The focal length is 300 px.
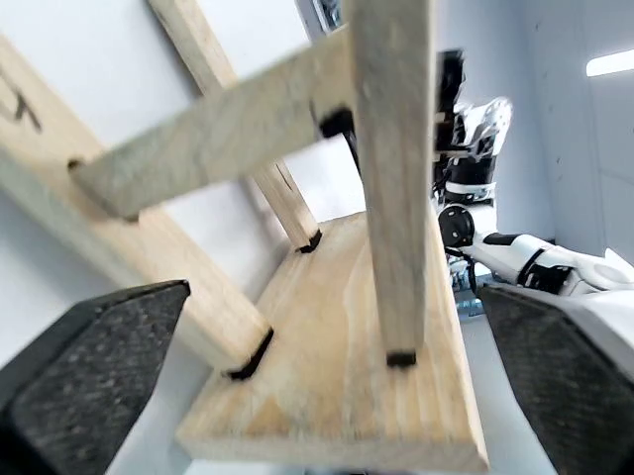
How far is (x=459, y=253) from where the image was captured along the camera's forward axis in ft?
1.45

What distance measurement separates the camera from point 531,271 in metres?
0.36

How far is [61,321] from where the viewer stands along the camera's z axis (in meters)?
0.06

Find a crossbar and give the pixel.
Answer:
(217, 128)

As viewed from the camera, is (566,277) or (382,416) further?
(566,277)

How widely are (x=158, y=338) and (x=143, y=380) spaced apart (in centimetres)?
1.1

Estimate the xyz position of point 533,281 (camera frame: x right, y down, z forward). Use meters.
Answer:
(0.249, 0.025, 0.362)

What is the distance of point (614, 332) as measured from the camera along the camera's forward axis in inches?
2.38

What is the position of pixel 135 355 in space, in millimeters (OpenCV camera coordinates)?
(-46, 23, 72)

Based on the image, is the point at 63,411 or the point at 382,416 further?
the point at 382,416

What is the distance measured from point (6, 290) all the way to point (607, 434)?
0.18 m

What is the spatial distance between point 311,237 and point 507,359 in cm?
21.4

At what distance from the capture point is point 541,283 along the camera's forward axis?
0.36 meters

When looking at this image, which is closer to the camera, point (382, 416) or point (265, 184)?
point (382, 416)

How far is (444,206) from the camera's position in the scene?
44.7 cm

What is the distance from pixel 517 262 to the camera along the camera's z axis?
1.243 feet

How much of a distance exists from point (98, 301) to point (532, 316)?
10.0 centimetres

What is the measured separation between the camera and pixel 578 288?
0.33 metres
